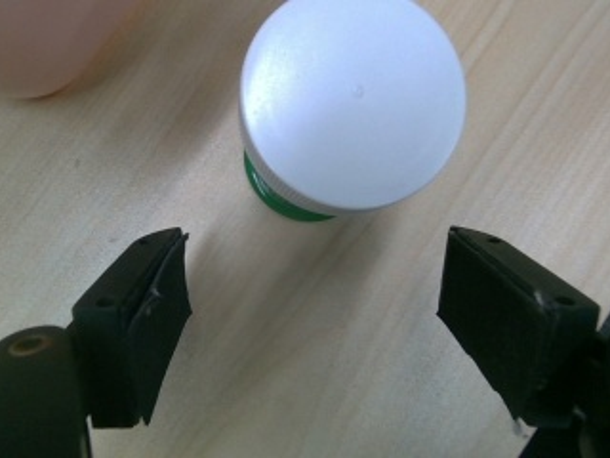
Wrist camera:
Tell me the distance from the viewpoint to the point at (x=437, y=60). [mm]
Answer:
It's 75 mm away.
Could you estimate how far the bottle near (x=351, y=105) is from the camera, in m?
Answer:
Roughly 0.072 m.
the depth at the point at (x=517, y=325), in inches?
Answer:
The depth is 3.0 in.
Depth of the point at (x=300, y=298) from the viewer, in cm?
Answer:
That's 12.5 cm.
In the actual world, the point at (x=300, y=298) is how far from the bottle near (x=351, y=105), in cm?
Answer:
The distance is about 6.8 cm.
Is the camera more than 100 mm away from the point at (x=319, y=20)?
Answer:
No.
